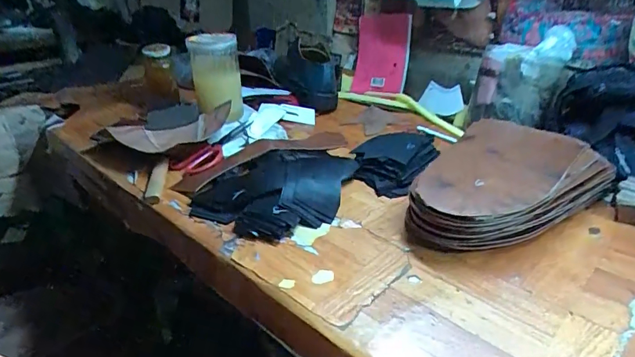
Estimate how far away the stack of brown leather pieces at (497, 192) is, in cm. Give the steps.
Edges: (409, 236), (578, 138)
True size ≈ 28.2 cm
Apparent size = √((578 - 409)² + (236 - 138)²) = 195 px
Focal length ≈ 440 px
Depth = focal length · true size / apparent size = 440 · 28.2 / 195 = 63.6 cm
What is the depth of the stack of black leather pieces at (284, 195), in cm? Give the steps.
Edges: (190, 215), (358, 163)
True size ≈ 27.5 cm
Apparent size = √((358 - 190)² + (215 - 163)²) = 176 px
Depth = focal length · true size / apparent size = 440 · 27.5 / 176 = 68.8 cm
